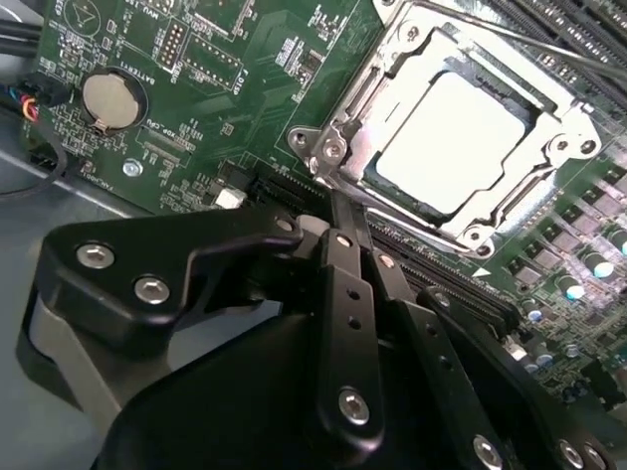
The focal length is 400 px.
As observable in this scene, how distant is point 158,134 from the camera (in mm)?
155

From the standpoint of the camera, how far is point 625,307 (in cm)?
19.1

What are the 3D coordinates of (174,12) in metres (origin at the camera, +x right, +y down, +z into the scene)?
(-0.047, -0.076, 0.133)

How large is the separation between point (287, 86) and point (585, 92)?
0.354 ft

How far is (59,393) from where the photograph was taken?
0.077 metres

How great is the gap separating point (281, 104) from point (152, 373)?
4.31 inches

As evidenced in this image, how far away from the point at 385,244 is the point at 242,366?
117mm

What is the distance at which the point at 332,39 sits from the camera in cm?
13.6

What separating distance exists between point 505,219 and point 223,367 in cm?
13.7

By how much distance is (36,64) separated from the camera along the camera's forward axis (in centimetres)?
14.4

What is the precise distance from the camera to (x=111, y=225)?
7.9cm

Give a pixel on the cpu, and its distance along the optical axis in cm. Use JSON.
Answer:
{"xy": [459, 137], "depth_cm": 14.3}

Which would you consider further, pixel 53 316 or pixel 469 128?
pixel 469 128

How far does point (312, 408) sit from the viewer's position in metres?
0.061

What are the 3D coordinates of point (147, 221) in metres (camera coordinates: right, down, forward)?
(-0.036, -0.003, 0.085)

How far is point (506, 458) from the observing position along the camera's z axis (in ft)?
0.216

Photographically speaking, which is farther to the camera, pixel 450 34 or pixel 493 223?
pixel 493 223

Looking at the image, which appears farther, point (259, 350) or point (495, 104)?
point (495, 104)
